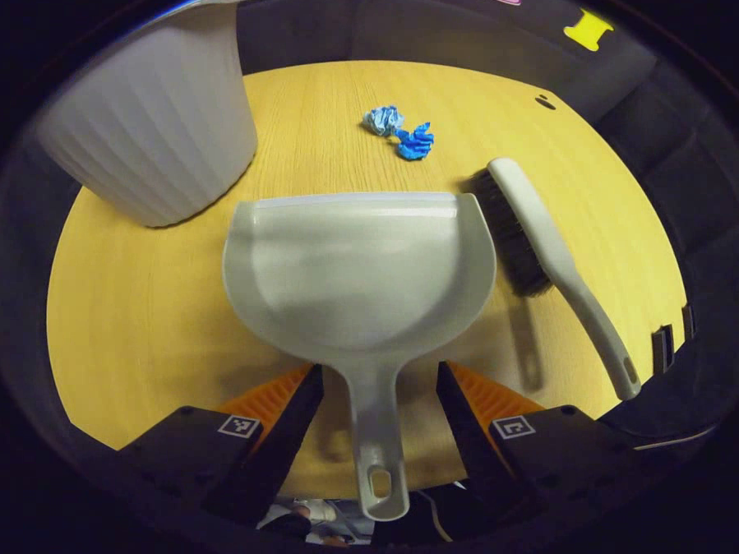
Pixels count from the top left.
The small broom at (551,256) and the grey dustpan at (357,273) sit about fifteen centimetres from each other.
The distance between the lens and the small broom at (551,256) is sixteen centimetres.
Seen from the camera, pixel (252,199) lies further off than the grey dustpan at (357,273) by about three centimetres.
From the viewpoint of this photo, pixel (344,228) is twenty-one centimetres away.
